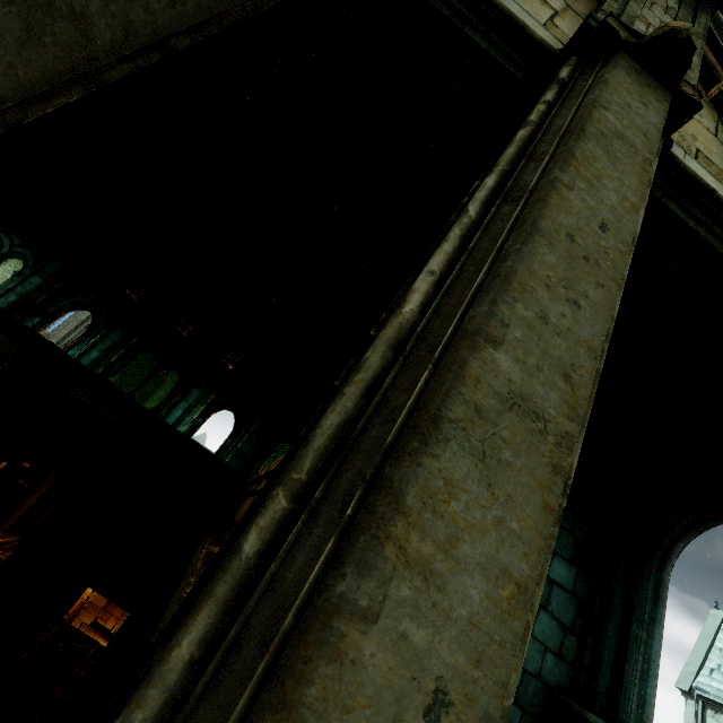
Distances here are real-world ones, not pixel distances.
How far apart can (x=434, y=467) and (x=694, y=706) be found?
1305 inches

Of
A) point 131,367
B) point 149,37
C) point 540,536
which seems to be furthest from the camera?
point 131,367

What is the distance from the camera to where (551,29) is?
3.42 m

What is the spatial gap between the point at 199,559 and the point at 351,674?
7.95 feet

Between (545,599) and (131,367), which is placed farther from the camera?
(131,367)

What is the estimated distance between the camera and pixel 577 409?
1.19 m

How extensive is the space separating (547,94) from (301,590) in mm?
2863

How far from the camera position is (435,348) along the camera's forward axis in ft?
4.04

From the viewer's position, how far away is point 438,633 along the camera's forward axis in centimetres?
83

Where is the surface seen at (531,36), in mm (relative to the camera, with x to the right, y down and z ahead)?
(1201, -2293, 2553)

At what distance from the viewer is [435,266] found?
143 centimetres

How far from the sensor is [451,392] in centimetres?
105

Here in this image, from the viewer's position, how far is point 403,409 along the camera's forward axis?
1103mm

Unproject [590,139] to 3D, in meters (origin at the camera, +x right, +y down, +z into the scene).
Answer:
(1.15, -1.12, 1.82)

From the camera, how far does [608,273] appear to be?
59.0 inches

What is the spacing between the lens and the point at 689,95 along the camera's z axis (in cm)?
235

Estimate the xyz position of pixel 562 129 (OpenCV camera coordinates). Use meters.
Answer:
(1.07, -1.24, 1.93)

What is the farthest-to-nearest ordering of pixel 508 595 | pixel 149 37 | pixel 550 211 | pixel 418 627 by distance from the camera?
pixel 149 37 > pixel 550 211 > pixel 508 595 > pixel 418 627

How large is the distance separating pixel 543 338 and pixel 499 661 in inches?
36.7

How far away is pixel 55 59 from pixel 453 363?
1889 millimetres

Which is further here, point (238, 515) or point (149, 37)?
point (238, 515)

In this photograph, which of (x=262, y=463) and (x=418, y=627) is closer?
(x=418, y=627)

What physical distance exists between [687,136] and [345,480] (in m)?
5.02
